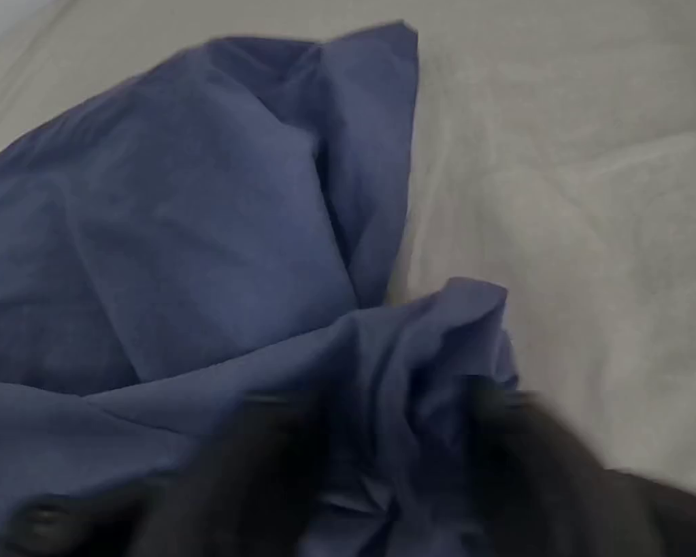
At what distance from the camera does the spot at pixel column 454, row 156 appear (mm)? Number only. 173
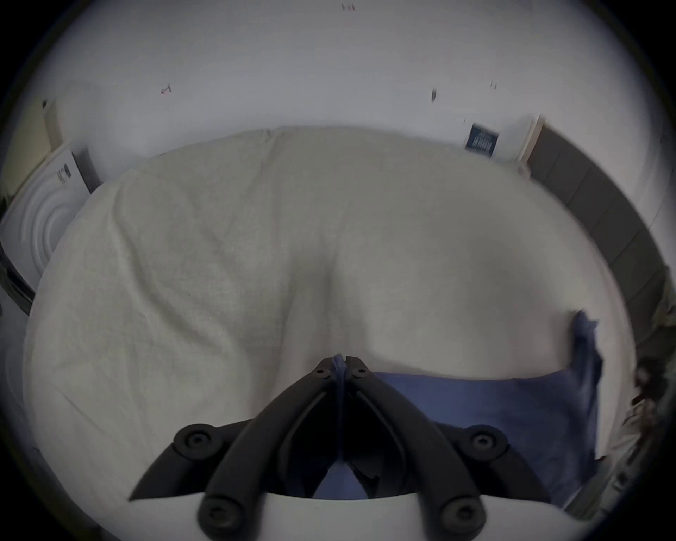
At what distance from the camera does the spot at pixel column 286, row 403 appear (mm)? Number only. 66
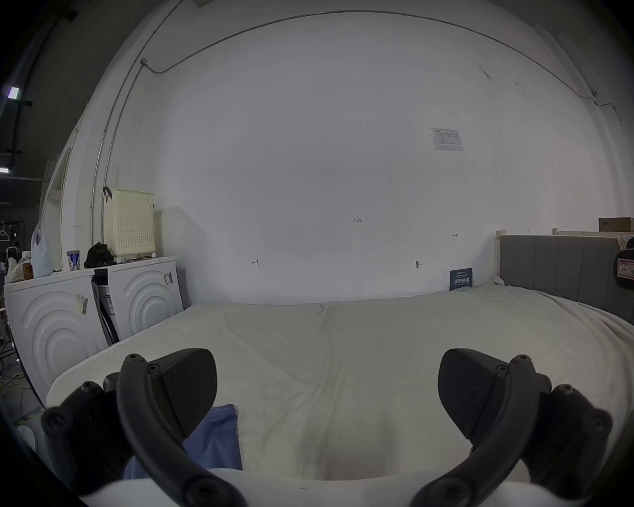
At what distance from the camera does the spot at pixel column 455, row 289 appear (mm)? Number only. 1017
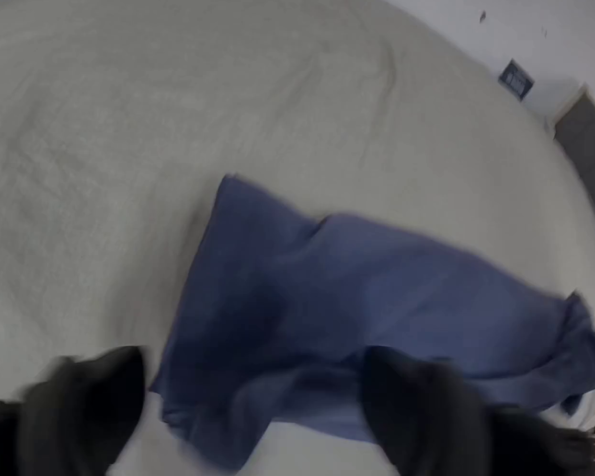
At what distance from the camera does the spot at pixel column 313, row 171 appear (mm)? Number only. 205
